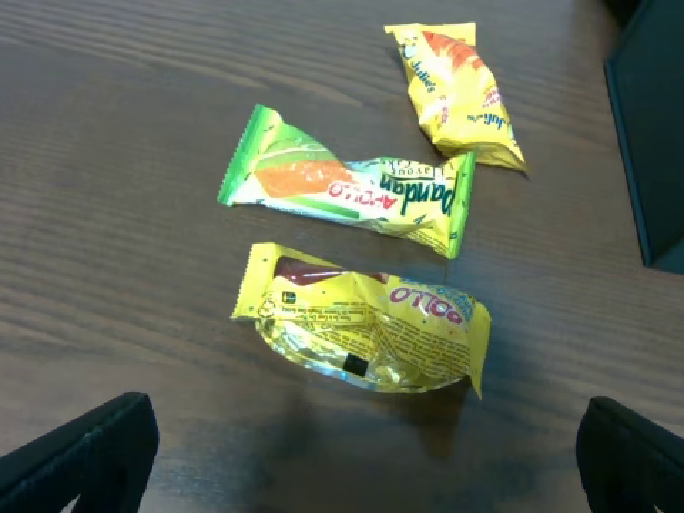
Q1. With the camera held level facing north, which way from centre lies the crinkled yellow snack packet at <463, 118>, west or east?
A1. east

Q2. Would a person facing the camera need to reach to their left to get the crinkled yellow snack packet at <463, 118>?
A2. yes

